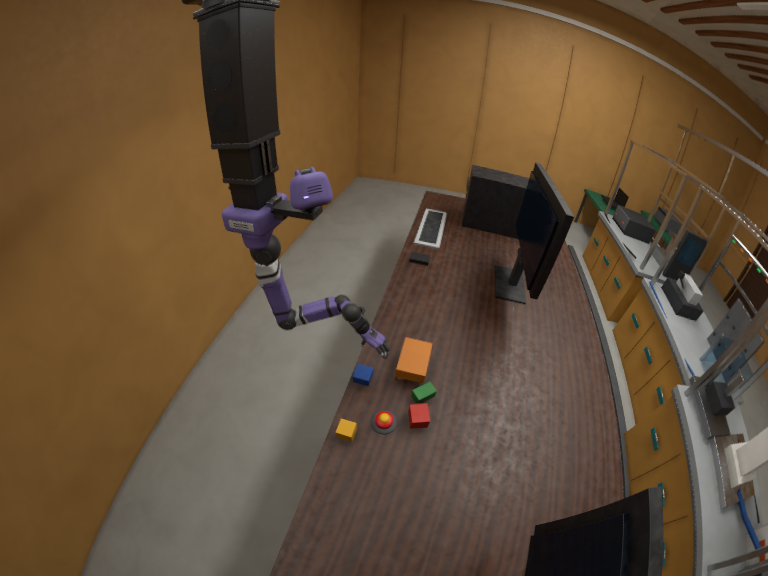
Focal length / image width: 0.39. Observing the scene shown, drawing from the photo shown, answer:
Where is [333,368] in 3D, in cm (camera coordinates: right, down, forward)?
(-40.3, 64.3, 230.7)

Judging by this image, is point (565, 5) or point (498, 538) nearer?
point (498, 538)

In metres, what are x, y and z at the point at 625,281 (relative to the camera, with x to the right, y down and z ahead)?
(2.659, -0.072, 2.543)

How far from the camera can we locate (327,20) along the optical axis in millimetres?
2604

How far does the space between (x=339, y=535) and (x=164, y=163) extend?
7.392 ft

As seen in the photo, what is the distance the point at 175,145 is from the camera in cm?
150.7

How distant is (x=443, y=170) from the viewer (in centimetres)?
481.7

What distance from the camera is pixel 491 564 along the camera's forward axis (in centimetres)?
75.2

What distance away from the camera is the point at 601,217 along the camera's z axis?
3.219 metres

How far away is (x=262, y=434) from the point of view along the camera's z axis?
1833mm

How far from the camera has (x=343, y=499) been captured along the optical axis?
3.191ft

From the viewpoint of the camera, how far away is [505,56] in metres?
3.266

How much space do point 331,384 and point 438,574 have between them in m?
1.613

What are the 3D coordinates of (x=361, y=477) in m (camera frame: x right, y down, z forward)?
(-0.092, 0.773, 1.050)

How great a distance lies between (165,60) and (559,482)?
10.376ft

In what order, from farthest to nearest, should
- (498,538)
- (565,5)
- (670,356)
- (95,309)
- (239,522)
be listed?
(565,5), (670,356), (239,522), (95,309), (498,538)

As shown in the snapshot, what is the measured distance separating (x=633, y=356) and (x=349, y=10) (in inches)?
218.98

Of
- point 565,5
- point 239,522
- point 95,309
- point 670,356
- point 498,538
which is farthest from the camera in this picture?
point 565,5

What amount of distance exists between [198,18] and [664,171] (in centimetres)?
632.7

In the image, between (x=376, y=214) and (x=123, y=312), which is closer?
(x=123, y=312)

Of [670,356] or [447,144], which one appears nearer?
[670,356]

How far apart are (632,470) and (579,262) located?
9.515 ft

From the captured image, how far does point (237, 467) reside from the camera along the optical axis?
1.619m
